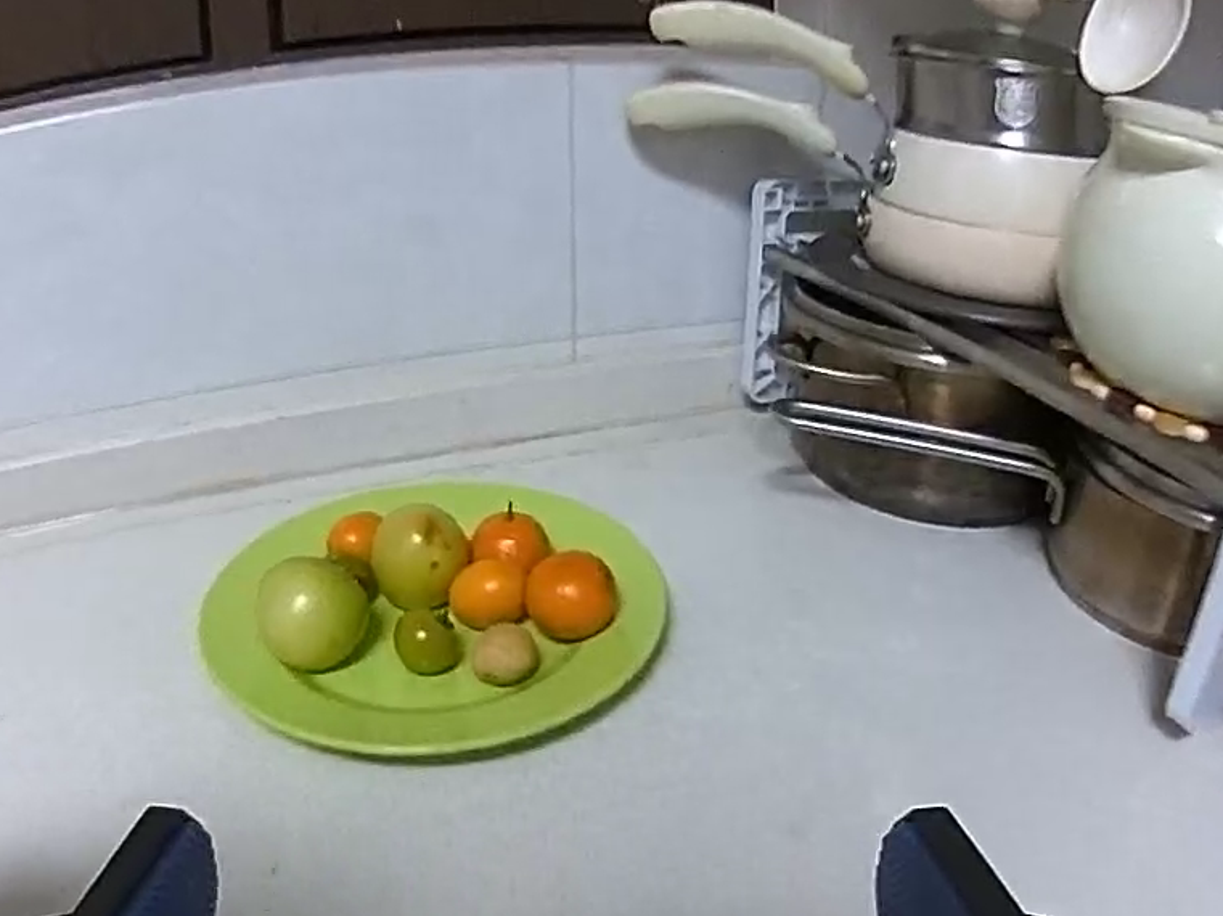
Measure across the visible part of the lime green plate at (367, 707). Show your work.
True size ≈ 21.9 cm
Edges: (200, 619), (667, 619)
Apparent size = 667 - 200 = 467 px
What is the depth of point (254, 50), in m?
0.554
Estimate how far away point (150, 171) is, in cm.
51.1
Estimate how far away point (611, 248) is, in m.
0.630
